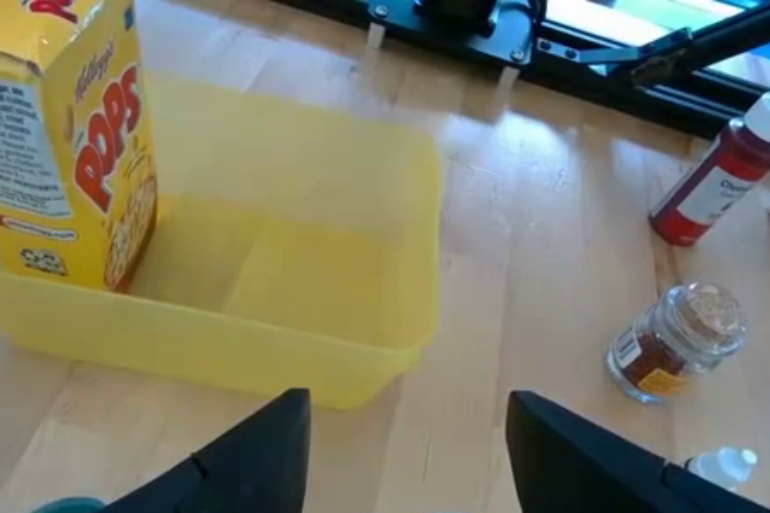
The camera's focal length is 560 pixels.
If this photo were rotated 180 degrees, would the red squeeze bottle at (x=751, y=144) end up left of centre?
yes

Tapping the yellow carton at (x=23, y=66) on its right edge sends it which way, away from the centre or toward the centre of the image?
away from the centre

